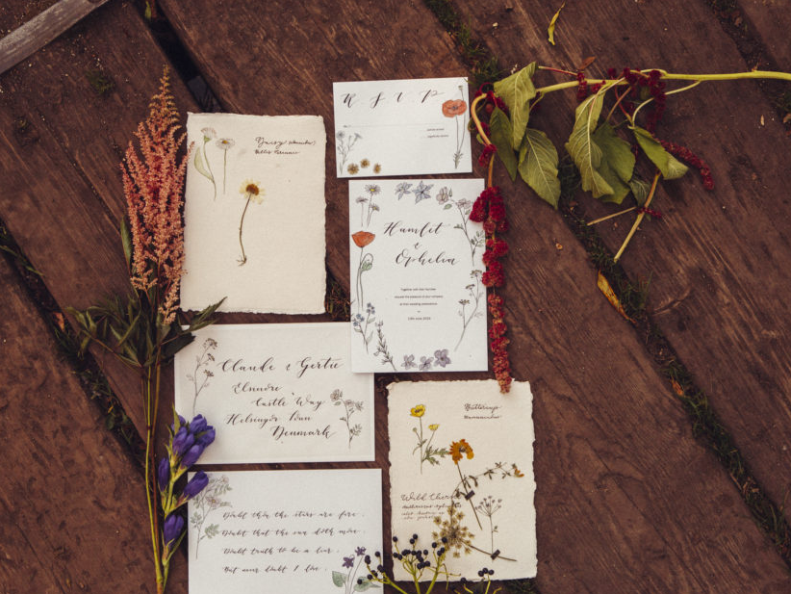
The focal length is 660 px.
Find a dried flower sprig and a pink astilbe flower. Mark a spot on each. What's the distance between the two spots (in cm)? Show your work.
Dried flower sprig: pixel (151, 289), depth ≈ 57.6 cm
Pink astilbe flower: pixel (157, 203), depth ≈ 58.1 cm
Gap in the image plane ≈ 7.6 cm
Depth gap = 58.1 - 57.6 = 0.5 cm
Distance = √(gap in the image plane² + depth gap²) = √(7.6² + 0.5²) = 7.6 cm
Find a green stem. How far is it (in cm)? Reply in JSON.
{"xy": [710, 76], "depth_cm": 57.3}
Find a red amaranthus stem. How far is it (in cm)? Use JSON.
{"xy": [494, 277], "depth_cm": 58.3}
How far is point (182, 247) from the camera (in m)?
0.586
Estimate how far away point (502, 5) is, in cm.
59.7
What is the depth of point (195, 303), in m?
0.593
